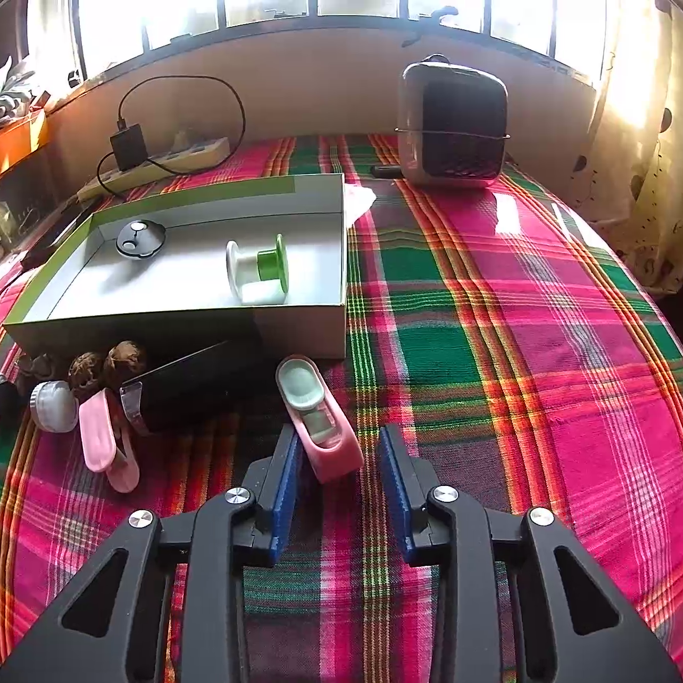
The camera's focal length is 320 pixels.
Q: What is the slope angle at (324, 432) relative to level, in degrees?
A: 10
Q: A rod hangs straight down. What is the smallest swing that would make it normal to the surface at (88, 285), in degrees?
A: 1
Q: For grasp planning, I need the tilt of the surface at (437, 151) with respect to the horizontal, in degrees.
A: 87
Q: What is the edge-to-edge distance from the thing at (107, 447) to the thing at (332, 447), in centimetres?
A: 7.0
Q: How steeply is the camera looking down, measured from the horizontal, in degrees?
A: 49
